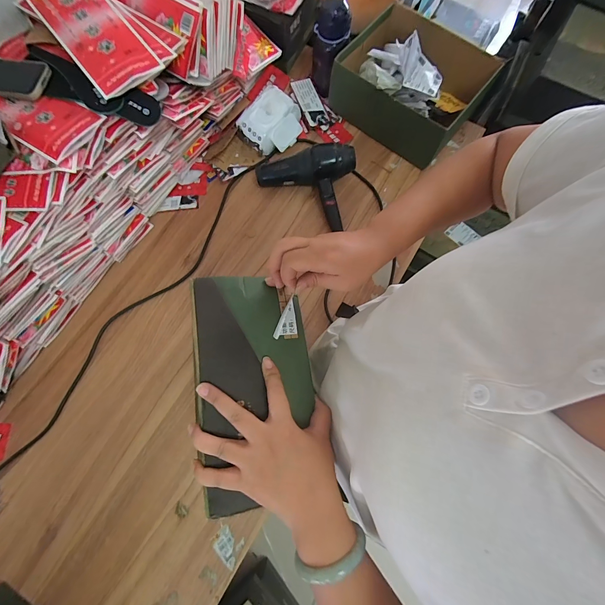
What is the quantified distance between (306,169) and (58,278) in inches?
22.82

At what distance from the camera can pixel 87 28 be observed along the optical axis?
0.514 metres

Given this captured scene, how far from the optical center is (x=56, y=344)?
0.637 metres

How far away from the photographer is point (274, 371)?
32.5 centimetres

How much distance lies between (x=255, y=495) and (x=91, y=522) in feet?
1.657

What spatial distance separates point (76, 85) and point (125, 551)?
0.841m

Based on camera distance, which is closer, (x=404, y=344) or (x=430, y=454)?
(x=430, y=454)

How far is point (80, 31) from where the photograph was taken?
20.11 inches

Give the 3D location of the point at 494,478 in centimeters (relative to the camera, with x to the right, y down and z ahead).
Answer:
(10.2, 9.3, 15.2)

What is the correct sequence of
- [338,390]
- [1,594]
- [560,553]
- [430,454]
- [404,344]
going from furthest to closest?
[1,594] → [338,390] → [404,344] → [430,454] → [560,553]

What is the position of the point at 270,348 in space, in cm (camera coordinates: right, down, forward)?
(-3.8, 5.5, 34.3)

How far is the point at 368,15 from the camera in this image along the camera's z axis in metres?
0.861

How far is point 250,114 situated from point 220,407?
0.702 meters

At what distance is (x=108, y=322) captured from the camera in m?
0.654

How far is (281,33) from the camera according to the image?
738mm

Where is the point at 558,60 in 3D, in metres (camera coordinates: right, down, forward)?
(0.567, -0.536, 0.639)

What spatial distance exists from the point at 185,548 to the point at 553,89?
1229 mm

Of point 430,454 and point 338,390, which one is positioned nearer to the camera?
point 430,454

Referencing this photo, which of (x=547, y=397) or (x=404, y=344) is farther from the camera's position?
(x=404, y=344)

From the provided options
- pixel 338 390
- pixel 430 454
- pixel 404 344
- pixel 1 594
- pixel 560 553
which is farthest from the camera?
pixel 1 594

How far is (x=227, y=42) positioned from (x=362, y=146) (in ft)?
1.252

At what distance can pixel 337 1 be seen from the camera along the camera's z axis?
61.8cm

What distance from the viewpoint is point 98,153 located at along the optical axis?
1.715ft
